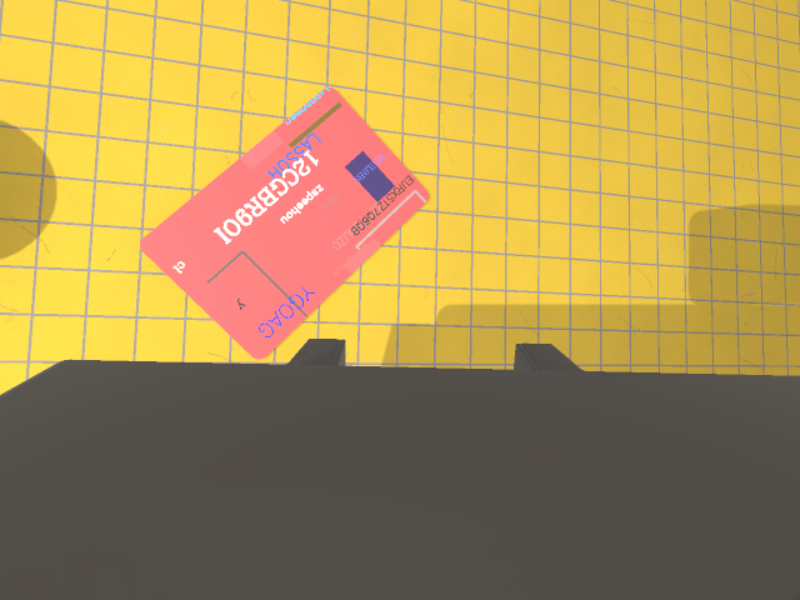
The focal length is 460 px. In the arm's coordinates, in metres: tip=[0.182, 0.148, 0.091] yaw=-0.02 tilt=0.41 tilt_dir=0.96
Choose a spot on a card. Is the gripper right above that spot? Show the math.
Card: at (286, 223)
Going straight down, the gripper lands at: (398, 358)
Gap right in the picture: about -0.041 m
Gap up in the picture: about 0.046 m
Picture right, in the arm's axes = (cos(yaw), sin(yaw)) = (cos(-0.02), sin(-0.02)) = (1.000, -0.020)
Picture up, in the arm's axes = (-sin(yaw), cos(yaw)) = (0.020, 1.000)
Move = gap right * picture right + gap up * picture up = -0.041 * (1.000, -0.020) + 0.046 * (0.020, 1.000) = (-0.040, 0.047) m
New position = tip + move = (0.182, 0.148) + (-0.040, 0.047) = (0.142, 0.195) m
Length of the move = sqrt((-0.040)^2 + 0.047^2) = 0.062 m
Lined up (within 0.02 m)? 0.062 >= 0.02, so no
